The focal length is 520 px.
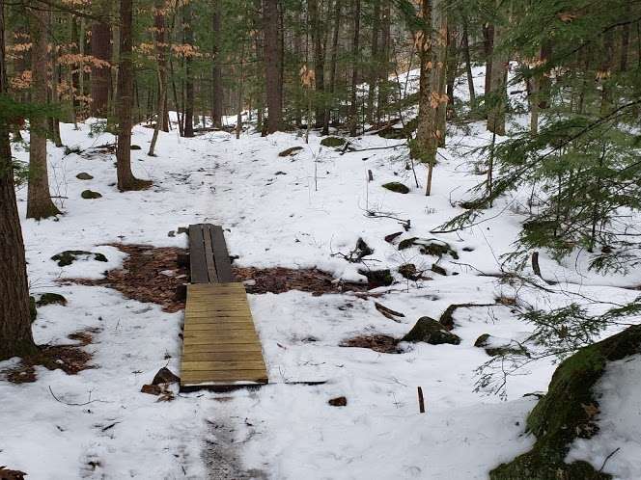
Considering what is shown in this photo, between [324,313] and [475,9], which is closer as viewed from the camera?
[324,313]

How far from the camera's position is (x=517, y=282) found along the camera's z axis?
26.5 ft

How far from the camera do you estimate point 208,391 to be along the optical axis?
5.10 meters

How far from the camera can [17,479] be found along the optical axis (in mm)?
3190

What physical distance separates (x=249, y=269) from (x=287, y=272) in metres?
0.73

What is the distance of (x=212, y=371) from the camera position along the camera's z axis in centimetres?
540

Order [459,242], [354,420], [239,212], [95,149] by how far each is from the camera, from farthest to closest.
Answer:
1. [95,149]
2. [239,212]
3. [459,242]
4. [354,420]

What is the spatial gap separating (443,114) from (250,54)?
19.3m

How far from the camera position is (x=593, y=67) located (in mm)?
4178

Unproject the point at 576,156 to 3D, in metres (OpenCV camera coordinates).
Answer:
(2.61, -0.86, 5.67)

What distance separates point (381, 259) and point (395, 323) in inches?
106

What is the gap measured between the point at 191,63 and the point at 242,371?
20357 millimetres

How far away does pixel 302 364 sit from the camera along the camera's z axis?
18.8 ft

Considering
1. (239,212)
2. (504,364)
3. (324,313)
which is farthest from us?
(239,212)

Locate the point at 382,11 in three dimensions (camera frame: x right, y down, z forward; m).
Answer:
(2.54, -9.63, 22.18)

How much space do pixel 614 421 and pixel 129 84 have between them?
14.1m

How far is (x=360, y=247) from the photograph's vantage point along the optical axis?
406 inches

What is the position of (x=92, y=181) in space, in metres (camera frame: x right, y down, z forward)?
(-7.01, -1.79, 15.18)

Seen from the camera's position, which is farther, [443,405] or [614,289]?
[614,289]

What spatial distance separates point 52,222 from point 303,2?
15.9m

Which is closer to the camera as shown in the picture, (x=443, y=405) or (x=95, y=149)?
(x=443, y=405)

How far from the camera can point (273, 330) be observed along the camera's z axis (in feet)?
22.1

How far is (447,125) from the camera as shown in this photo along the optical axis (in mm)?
18514
